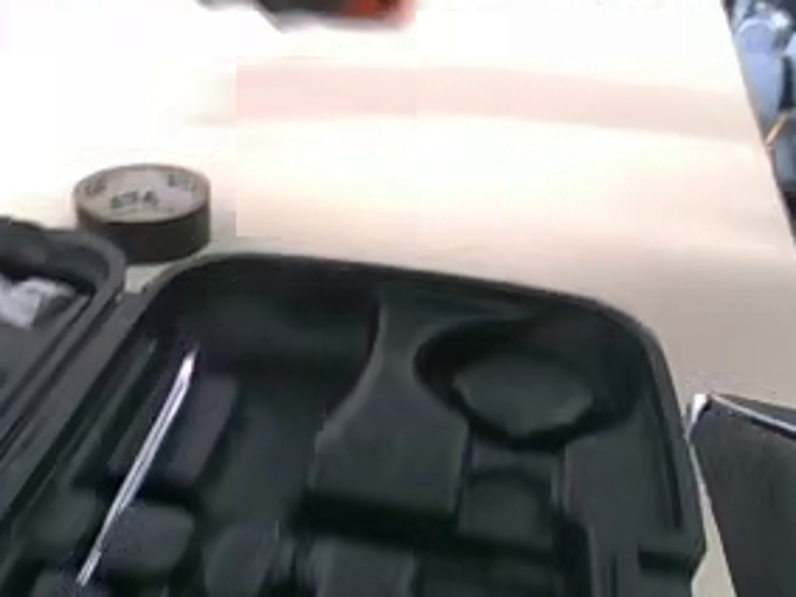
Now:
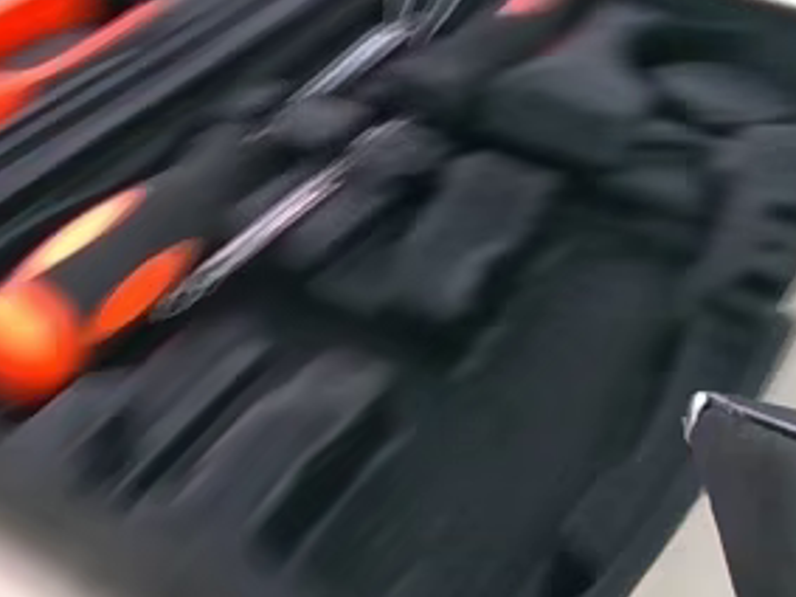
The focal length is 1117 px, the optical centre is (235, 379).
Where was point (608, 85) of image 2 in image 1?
[425, 418]
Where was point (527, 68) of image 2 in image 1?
[342, 416]
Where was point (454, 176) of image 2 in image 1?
[315, 579]
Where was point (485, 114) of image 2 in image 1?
[318, 486]
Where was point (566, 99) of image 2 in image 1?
[390, 446]
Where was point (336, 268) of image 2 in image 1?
out of view
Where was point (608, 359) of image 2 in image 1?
out of view
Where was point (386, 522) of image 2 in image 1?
out of view
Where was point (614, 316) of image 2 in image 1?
out of view
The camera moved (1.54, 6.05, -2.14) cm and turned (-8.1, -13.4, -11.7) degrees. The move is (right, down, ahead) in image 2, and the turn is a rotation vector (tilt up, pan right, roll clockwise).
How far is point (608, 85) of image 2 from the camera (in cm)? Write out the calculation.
In image 1: (425, 418)
Lens distortion: small
With the camera's turn undone = (425, 418) rotated by (8.1, 13.4, 11.7) degrees = (713, 326)
Shift in y = 326 - 85 = 241 px
Pixels from centre = 326 - 379 = -53 px
Depth = (focal length * move down - pixels from centre * move ahead) / shift = (1117 * 6.05 - (-53) * (-2.14)) / 241 = (6757.85 - 113.42) / 241 = 6644.43 / 241 = 27.6 cm
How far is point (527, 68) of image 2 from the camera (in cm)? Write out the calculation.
In image 1: (342, 416)
Lens distortion: small
With the camera's turn undone = (342, 416) rotated by (8.1, 13.4, 11.7) degrees = (622, 306)
Shift in y = 306 - 68 = 238 px
Pixels from centre = 306 - 379 = -73 px
Depth = (focal length * move down - pixels from centre * move ahead) / shift = (1117 * 6.05 - (-73) * (-2.14)) / 238 = (6757.85 - 156.22) / 238 = 6601.63 / 238 = 27.7 cm
